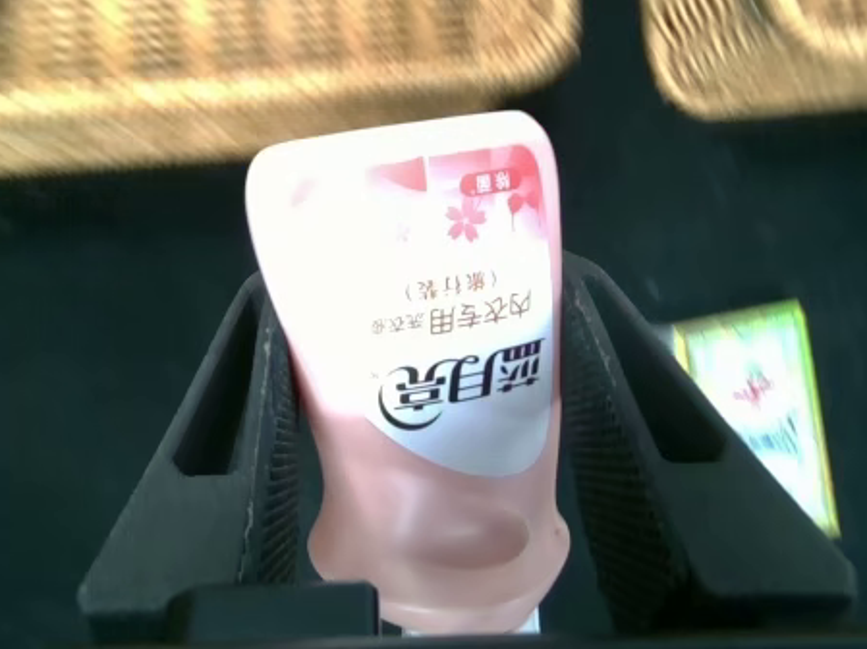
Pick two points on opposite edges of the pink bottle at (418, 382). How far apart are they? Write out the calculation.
Physical size: about 4.4 cm
Edges: (302, 397), (559, 364)
Size in the image = sqrt((559 - 302)^2 + (397 - 364)^2) = 259 px
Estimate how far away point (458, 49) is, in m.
0.25
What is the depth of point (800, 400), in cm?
25.9
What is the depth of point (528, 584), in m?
0.11
